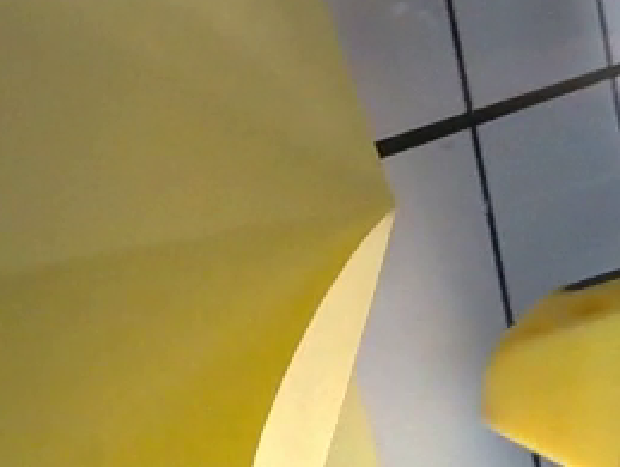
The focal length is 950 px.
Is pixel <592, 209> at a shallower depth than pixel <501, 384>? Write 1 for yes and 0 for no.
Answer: 0
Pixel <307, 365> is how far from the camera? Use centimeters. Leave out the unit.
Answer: 18.3
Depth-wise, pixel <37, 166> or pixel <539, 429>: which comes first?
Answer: pixel <37, 166>
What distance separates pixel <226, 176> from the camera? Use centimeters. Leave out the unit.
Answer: 16.9
